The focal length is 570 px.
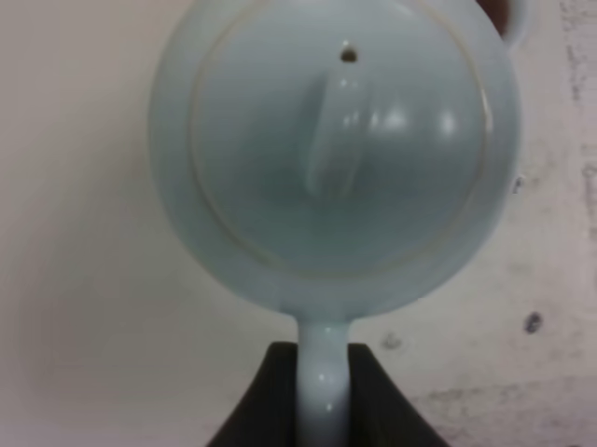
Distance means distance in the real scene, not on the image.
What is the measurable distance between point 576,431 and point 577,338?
0.049 m

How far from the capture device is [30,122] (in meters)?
0.371

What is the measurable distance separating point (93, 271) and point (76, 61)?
5.23 inches

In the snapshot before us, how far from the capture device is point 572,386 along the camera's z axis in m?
0.295

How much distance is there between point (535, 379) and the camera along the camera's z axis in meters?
0.299

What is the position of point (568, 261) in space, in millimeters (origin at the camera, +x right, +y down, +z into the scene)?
(138, 21, 293)

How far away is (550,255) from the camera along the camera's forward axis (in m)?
0.295

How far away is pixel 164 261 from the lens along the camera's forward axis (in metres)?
0.347

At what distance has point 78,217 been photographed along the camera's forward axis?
1.194ft

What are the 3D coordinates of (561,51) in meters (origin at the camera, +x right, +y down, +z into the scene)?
(0.133, -0.086, 0.290)

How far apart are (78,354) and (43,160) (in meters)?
0.127

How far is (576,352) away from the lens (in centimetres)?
29.4

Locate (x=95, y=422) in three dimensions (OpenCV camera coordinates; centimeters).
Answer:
(-12.6, 12.5, 35.6)

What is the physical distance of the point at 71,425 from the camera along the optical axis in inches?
14.14

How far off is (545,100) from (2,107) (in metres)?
0.331

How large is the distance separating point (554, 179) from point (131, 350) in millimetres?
264

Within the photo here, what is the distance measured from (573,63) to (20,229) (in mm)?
342

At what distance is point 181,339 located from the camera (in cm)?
34.9
